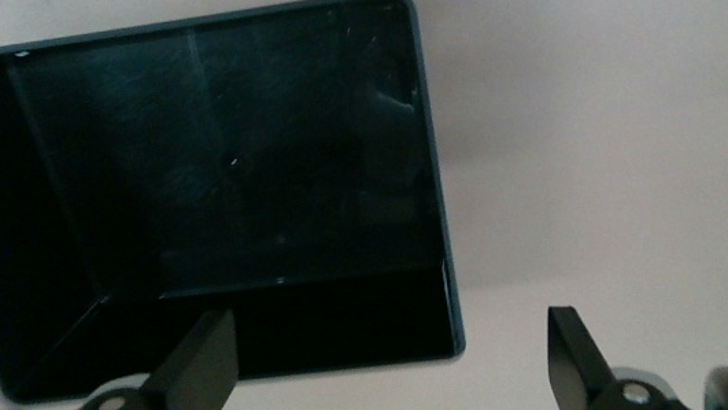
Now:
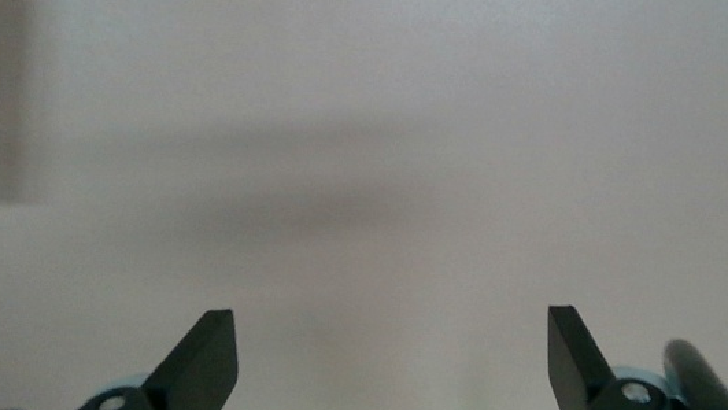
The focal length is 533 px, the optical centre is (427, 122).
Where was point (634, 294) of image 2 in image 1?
hidden
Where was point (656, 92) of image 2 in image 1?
[647, 138]
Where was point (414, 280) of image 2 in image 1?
[331, 400]
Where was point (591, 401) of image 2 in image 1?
on the gripper
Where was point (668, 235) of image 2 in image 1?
[674, 325]
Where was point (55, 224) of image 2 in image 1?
out of view
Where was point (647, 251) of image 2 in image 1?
[646, 347]
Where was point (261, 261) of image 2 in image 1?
hidden
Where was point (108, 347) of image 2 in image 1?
out of view
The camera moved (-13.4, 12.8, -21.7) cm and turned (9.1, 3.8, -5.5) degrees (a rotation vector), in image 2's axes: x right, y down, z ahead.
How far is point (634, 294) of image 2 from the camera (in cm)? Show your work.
Same point in image 1: hidden, so can't triangulate
Depth by eye ≈ 66.6 cm
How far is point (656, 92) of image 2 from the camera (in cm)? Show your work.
Same point in image 1: (647, 138)
Lens distortion: small
Corrected for the turn = (647, 138) rotated by (-9.1, -3.8, 5.5) degrees = (604, 242)
Disparity in y = 242 - 92 = 150 px
Pixels from centre = 242 - 122 = 120 px
Depth = (focal length * move down - pixels from centre * move ahead) / disparity = (533 * 12.8 - 120 * (-21.7)) / 150 = (6822.4 - (-2604)) / 150 = 9426.4 / 150 = 62.8 cm
